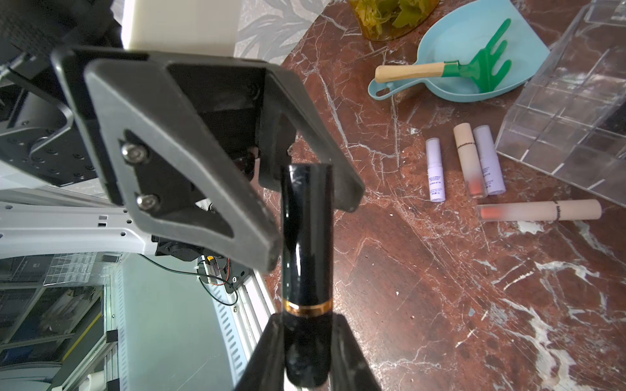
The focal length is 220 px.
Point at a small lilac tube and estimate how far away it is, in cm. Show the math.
Pixel: (434, 170)
Opposite edges: (432, 137), (438, 202)
Span in pixels = √((438 - 432)² + (202 - 137)²) = 65 px
Actual span ≈ 8.5 cm
Depth = focal length · actual span / span in pixels = 220 · 8.5 / 65 = 28.8 cm
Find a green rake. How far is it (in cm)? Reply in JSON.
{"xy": [487, 64], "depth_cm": 28.9}
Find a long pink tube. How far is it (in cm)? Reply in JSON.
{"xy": [538, 210], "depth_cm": 22.9}
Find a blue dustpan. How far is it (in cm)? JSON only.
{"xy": [450, 44], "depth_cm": 33.2}
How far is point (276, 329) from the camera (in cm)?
8.1
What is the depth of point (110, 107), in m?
0.073
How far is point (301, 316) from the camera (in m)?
0.079
